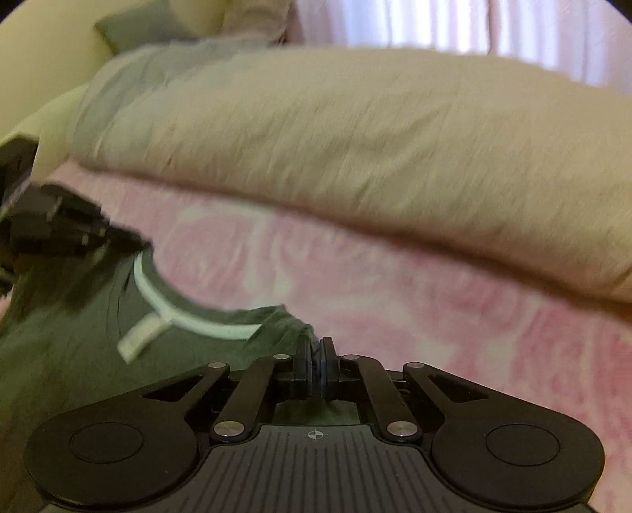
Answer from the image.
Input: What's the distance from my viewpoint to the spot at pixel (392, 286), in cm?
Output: Roughly 15.2 cm from the viewpoint.
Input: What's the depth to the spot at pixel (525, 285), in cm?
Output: The spot at pixel (525, 285) sits about 13.7 cm away.
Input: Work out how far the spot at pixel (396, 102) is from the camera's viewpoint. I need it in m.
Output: Maybe 0.168 m.
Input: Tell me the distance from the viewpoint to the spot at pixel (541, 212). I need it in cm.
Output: Depth: 12.8 cm.
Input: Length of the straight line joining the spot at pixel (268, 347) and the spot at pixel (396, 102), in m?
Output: Approximately 0.172 m.
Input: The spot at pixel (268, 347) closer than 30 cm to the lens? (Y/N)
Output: Y.
